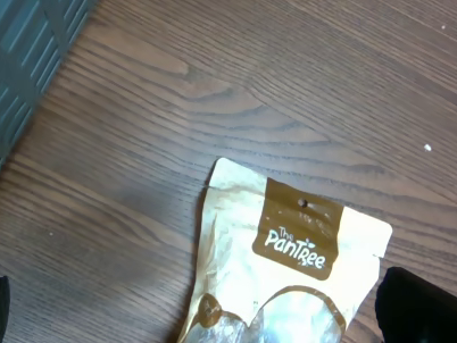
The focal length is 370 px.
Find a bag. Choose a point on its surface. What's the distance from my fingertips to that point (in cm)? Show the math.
Where the fingertips would meet: at (176, 288), depth ≈ 9.5 cm
Bag: at (298, 259), depth ≈ 27.8 cm
Forward = object depth − fingertip depth = 27.8 − 9.5 = 18.3 cm
Right of the fingertips ≈ 9.0 cm
Down from the fingertips ≈ 4.3 cm
Distance = √(forward² + right² + down²) = √(18.3² + 9.0² + 4.3²) = 20.8 cm
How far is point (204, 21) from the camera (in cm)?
30.3
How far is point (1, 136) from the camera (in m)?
0.222
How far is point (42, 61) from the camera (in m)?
0.214
